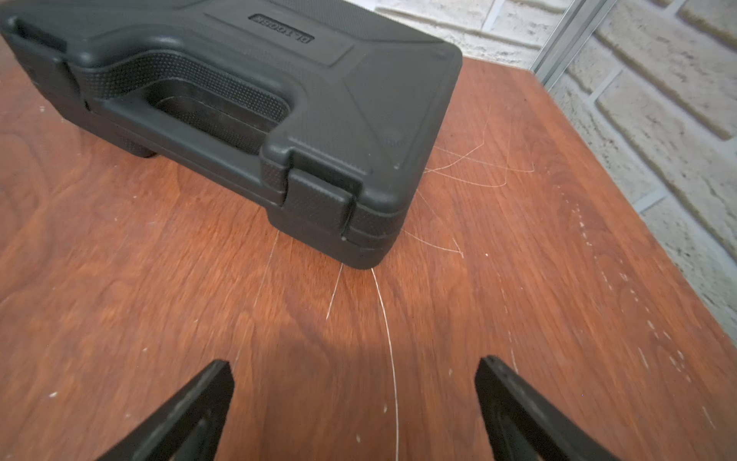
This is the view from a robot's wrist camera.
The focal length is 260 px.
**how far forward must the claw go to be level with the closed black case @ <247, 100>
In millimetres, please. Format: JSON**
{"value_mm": 95}

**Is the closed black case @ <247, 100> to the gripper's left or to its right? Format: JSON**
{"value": "left"}

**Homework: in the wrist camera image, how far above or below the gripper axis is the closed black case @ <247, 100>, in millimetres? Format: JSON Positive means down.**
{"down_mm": -82}

